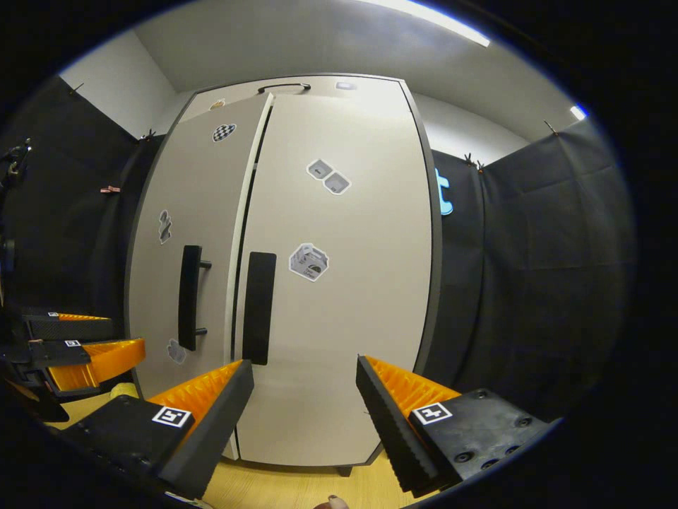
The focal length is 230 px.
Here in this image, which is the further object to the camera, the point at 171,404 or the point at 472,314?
the point at 472,314

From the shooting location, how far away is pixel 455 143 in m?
1.135

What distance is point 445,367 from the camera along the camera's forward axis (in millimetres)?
862

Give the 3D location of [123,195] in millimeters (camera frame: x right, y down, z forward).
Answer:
(-1034, -353, 683)

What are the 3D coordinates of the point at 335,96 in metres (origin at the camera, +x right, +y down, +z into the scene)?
(0.012, -0.354, 0.343)

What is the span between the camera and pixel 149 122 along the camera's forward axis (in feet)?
2.802

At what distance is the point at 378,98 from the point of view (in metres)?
0.343

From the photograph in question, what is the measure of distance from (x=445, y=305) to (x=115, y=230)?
60.79 inches

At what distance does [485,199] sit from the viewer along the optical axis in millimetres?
959

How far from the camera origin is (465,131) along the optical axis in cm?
118.3

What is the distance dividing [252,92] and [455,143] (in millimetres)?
1285

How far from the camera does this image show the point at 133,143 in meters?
0.721

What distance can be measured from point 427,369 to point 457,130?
1.634m

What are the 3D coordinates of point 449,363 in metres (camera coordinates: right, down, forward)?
(0.555, 0.571, 0.865)

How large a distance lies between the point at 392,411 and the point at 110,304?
106.9 cm

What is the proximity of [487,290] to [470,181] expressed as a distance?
2.025ft

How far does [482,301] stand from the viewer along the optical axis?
89.2cm

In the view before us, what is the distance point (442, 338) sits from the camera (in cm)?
88.4

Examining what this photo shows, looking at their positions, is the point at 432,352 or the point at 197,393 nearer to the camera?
the point at 197,393

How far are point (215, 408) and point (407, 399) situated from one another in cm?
9.0
